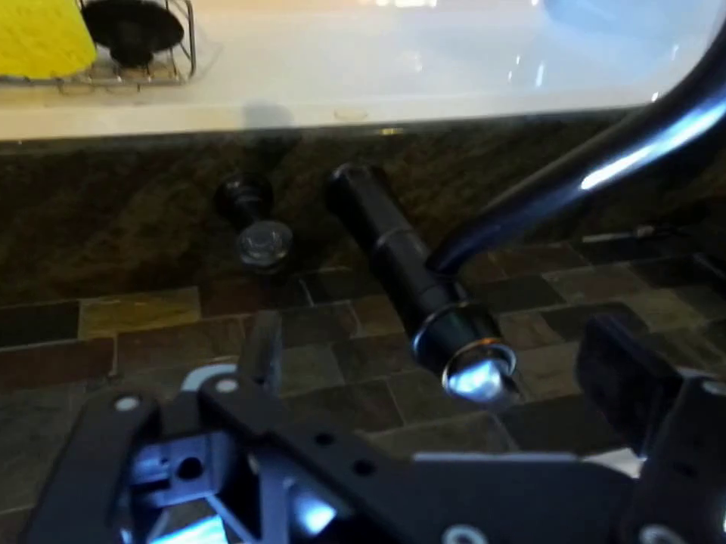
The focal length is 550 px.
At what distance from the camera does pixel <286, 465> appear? 8.9 centimetres.
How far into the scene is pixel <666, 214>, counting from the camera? 65.3 centimetres.
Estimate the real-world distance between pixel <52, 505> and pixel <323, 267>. 45.9 centimetres.
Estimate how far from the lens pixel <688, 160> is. 60.6 centimetres.
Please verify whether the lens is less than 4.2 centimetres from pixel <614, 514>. No.
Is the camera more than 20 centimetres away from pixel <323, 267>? Yes.
